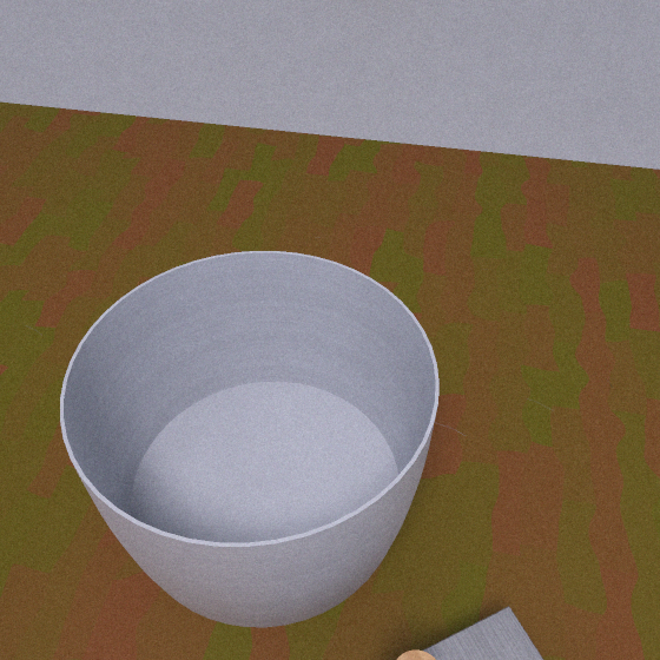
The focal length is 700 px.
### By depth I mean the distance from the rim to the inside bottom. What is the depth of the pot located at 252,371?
Approximately 8.6 cm

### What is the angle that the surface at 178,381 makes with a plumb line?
Approximately 8°

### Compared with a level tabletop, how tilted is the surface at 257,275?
Approximately 89°

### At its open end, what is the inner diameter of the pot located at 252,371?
Approximately 14.5 cm

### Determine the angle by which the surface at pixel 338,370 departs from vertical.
Approximately 8°

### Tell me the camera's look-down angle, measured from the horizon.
Approximately 47°

